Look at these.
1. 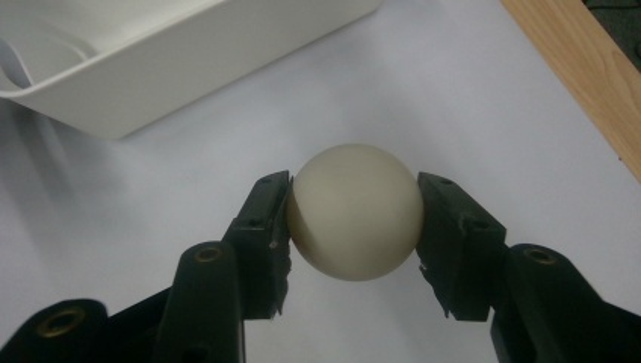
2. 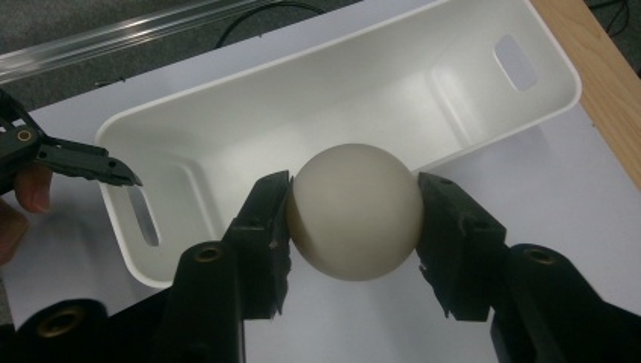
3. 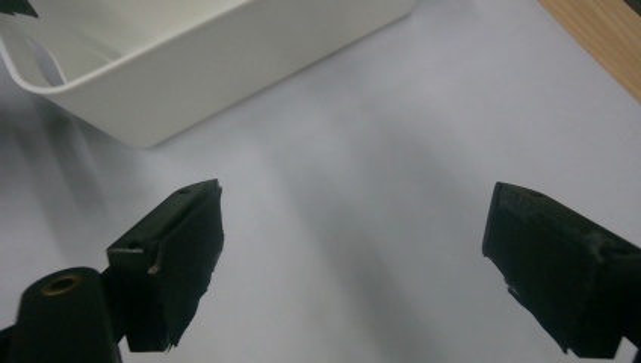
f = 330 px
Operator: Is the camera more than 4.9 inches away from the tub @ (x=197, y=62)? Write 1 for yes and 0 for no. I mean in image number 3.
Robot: 1
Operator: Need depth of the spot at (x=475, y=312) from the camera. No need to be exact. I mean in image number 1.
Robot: 3 inches.
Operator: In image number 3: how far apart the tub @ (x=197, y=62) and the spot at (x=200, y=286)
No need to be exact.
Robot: 6 inches.
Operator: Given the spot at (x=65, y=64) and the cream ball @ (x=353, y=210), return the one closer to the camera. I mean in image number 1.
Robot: The cream ball @ (x=353, y=210).
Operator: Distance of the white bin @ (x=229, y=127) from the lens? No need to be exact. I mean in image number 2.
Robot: 10 inches.
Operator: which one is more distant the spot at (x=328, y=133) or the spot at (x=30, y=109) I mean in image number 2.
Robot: The spot at (x=30, y=109).
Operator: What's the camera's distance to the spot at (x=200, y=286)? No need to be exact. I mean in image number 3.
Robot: 3 inches.
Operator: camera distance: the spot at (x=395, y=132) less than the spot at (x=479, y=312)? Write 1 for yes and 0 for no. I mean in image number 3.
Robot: 0
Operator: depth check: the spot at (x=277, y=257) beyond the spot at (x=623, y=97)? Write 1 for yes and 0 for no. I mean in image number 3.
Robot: 0
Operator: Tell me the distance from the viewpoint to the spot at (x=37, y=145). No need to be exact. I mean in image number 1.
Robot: 10 inches.
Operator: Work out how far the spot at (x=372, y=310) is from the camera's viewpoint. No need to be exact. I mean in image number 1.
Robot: 10 inches.
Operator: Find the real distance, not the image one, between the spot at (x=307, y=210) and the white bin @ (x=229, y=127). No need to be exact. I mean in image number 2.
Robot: 7 inches.
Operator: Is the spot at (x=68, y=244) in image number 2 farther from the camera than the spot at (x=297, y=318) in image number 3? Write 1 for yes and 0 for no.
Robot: 1
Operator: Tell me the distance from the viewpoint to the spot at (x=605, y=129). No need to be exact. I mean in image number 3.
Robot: 10 inches.
